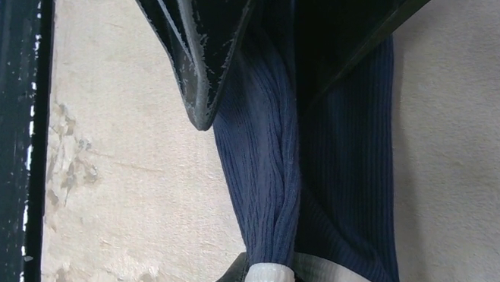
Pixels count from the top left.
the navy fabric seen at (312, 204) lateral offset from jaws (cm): right: 2.1
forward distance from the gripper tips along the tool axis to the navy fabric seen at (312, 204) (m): 0.012
